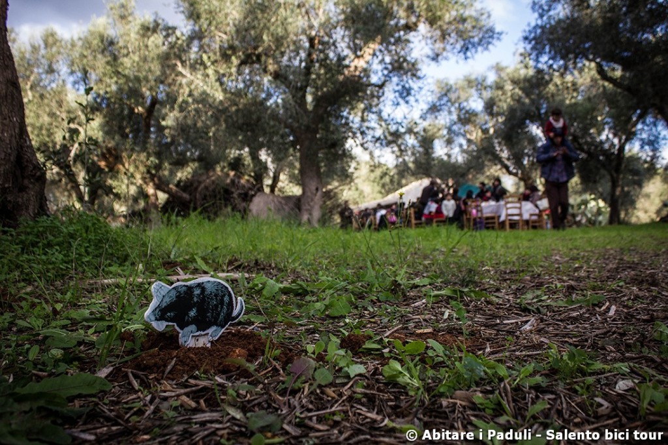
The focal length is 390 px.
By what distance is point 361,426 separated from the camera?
1123 millimetres

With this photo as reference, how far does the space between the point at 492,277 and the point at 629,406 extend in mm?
1966

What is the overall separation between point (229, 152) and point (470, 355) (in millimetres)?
13431

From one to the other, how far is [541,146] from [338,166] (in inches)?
276

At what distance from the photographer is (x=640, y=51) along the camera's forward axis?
36.1 feet

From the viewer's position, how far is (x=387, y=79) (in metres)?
12.1

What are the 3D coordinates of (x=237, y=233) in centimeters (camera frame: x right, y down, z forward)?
(-103, 12, 414)

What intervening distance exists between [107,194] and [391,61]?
980cm

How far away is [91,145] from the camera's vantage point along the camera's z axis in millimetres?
4141

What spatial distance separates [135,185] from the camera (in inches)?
580

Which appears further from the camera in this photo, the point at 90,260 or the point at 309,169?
the point at 309,169

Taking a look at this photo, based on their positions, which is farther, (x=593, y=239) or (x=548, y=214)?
(x=548, y=214)

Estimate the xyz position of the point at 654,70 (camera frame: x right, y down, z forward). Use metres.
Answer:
(8.94, -4.23, 10.87)

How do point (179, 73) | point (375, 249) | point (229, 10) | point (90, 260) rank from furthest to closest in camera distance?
point (179, 73), point (229, 10), point (375, 249), point (90, 260)

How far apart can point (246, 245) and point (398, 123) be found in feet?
31.4

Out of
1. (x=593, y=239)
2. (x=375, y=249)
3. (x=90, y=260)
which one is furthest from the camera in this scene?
(x=593, y=239)

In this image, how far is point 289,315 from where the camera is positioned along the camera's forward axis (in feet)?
6.93

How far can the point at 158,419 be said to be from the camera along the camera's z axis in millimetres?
1129

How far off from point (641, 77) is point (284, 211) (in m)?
11.3

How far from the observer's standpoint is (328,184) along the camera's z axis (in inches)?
627

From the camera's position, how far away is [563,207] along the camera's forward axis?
8.46 m

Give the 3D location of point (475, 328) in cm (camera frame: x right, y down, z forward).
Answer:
(70, 52, 193)

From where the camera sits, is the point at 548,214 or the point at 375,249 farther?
the point at 548,214
